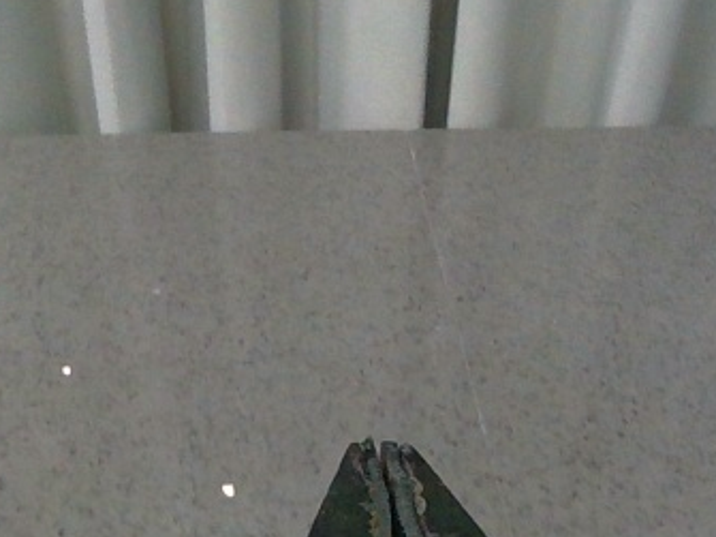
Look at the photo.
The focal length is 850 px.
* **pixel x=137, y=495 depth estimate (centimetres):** 34.9
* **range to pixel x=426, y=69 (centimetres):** 65.1
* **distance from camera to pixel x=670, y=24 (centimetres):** 63.7
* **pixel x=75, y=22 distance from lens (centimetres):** 63.3
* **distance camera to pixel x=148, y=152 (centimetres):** 62.5
